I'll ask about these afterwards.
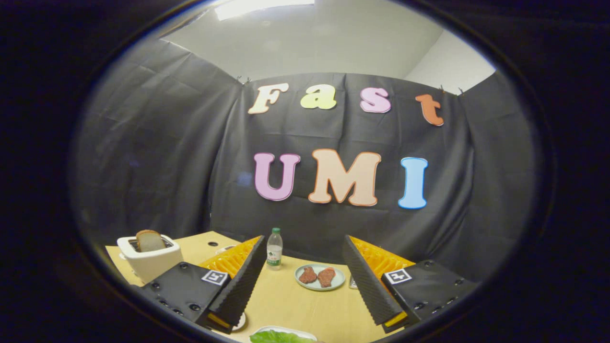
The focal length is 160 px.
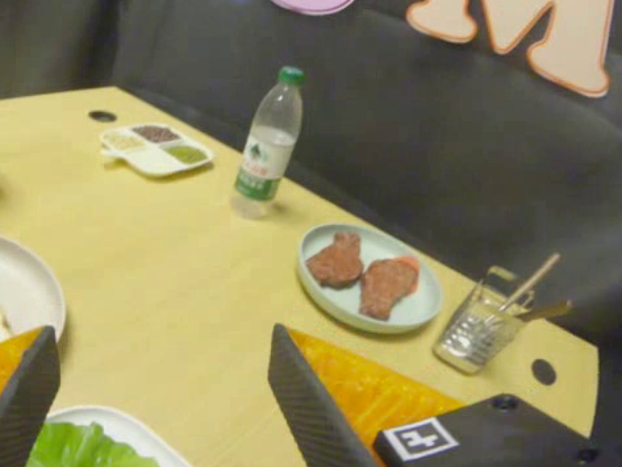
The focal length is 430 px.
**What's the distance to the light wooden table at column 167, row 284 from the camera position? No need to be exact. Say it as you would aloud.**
Four hundred forty-one millimetres.

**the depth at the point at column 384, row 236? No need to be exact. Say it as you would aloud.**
Six hundred twenty millimetres.

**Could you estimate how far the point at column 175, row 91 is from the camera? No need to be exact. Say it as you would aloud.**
Nine hundred four millimetres.

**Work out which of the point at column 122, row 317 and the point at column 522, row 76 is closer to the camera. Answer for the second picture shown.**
The point at column 122, row 317.

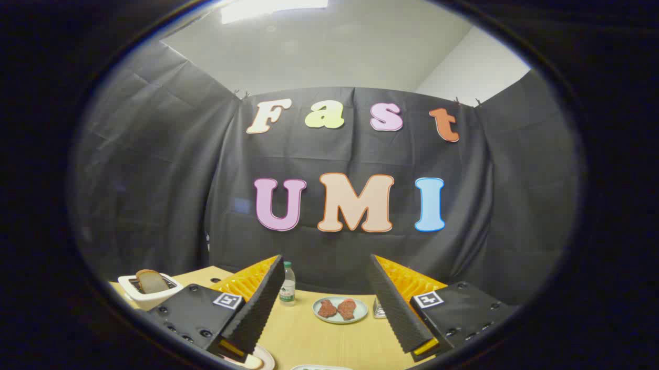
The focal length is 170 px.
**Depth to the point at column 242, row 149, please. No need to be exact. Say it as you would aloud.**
Nine hundred sixty-seven millimetres.

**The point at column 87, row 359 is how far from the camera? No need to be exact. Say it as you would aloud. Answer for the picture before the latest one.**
Three hundred twenty-three millimetres.

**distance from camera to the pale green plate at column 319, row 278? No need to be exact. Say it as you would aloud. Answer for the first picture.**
Four hundred eighty-one millimetres.

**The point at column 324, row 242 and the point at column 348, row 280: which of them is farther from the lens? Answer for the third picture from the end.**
The point at column 324, row 242.

